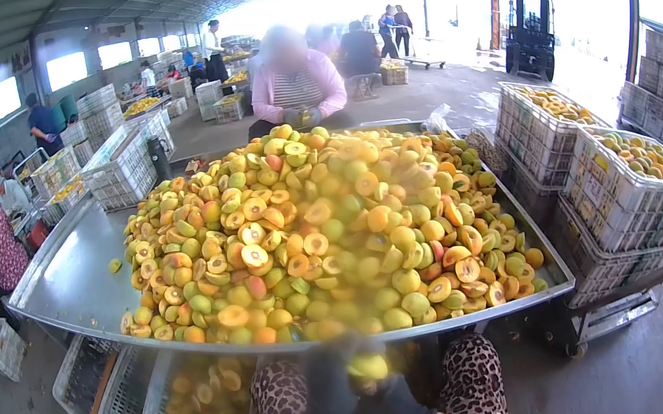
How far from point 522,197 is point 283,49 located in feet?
4.721

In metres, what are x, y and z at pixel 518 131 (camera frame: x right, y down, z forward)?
(0.818, -0.341, 1.029)

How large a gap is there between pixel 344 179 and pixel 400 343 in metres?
0.522

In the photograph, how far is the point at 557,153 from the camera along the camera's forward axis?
0.781m

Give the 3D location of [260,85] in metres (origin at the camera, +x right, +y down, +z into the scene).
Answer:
(-0.413, -0.687, 1.478)

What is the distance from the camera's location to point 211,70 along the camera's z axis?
4323 millimetres

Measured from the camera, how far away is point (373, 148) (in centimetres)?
82.5

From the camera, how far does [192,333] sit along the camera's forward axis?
582 millimetres

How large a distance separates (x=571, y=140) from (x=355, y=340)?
3.298 feet

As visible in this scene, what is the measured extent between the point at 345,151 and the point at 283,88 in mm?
877

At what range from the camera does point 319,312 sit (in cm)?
62.5

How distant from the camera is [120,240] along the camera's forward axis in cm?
128.8

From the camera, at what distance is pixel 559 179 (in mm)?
846

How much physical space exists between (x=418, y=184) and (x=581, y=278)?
0.671 m

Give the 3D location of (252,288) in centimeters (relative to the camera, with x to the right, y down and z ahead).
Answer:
(-19.5, 19.9, 65.9)

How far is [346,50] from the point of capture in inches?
132.18

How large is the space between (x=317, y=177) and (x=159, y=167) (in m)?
1.007

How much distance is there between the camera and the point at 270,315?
624mm
